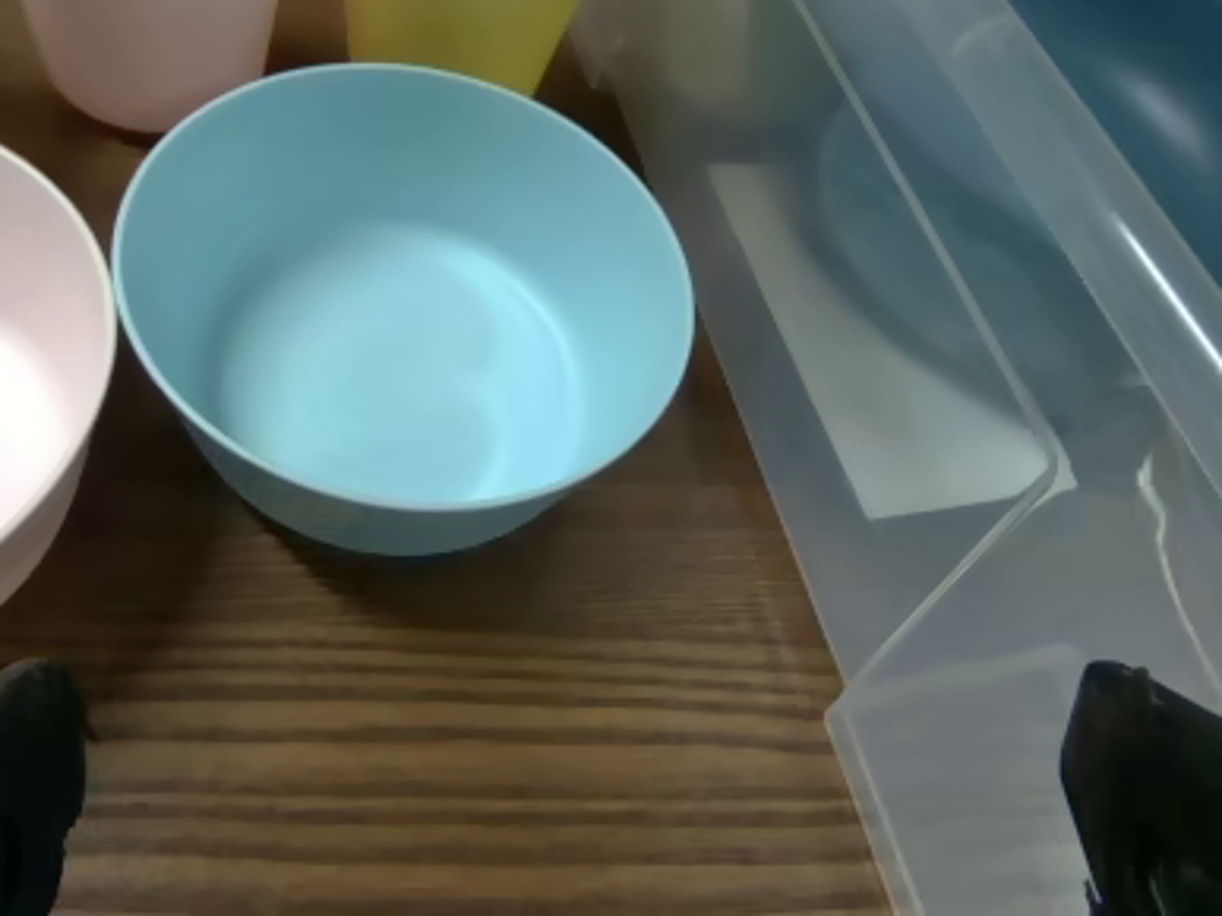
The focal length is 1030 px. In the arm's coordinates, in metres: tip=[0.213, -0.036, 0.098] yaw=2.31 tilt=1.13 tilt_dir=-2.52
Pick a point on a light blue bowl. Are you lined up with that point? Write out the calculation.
Light blue bowl: pixel (405, 279)
Spot straight below the gripper: (412, 912)
Gap right in the picture ≈ -0.017 m
Gap up in the picture ≈ 0.144 m
Picture right, in the arm's axes = (cos(yaw), sin(yaw)) = (cos(2.31), sin(2.31)) = (-0.674, 0.739)
Picture up, in the arm's axes = (-sin(yaw), cos(yaw)) = (-0.739, -0.674)
Move = gap right * picture right + gap up * picture up = -0.017 * (-0.674, 0.739) + 0.144 * (-0.739, -0.674) = (-0.095, -0.110) m
Target = tip + move = (0.213, -0.036) + (-0.095, -0.110) = (0.118, -0.146) m
Length of the move = sqrt((-0.095)^2 + (-0.110)^2) = 0.145 m
Lined up (within 0.02 m)? 0.145 >= 0.02, so no
